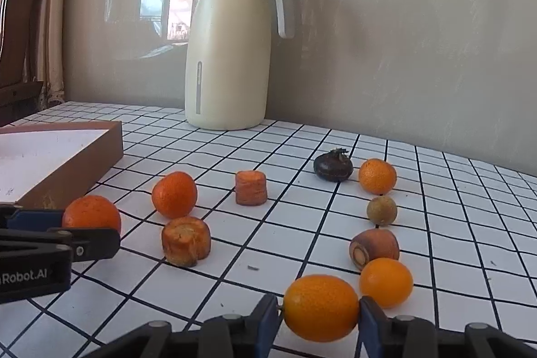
Q1. After turning the picture upside down, would the dark fruit @ 332,166 end up nearer the top edge than the small brown fruit @ 373,244?
A1. no

Q2. If the arm drove the camera straight at either of the small brown fruit @ 373,244 or the small oval orange fruit @ 320,305 at the same speed, which would leave more time to stop before impact?
A2. the small brown fruit

Q3. Once the picture is rotated 180 degrees, which would have the smaller top-origin y pixel value, the small oval orange fruit @ 320,305 or the dark fruit @ 332,166?
A3. the small oval orange fruit

